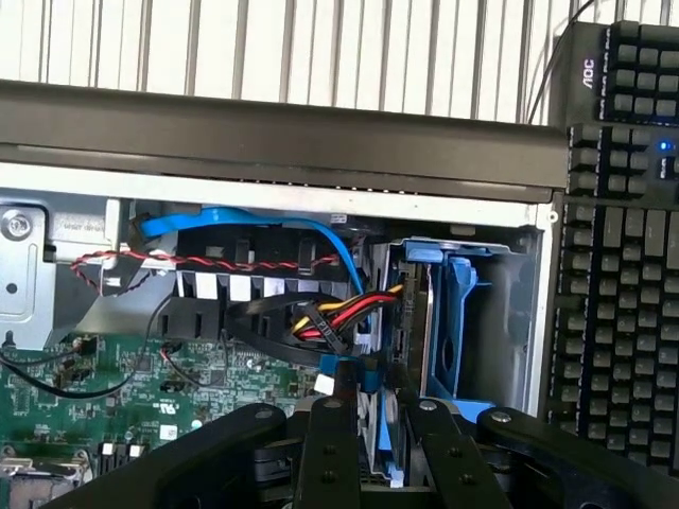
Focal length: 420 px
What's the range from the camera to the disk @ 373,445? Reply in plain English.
The depth is 8.0 inches.
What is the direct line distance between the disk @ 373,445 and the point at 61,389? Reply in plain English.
Close to 10.2 inches.
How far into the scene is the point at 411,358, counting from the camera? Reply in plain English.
Looks like 8.0 inches.
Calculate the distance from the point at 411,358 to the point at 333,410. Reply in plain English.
My estimate is 4.2 inches.
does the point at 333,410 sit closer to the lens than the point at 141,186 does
yes
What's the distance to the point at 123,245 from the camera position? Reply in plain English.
8.1 inches or so.
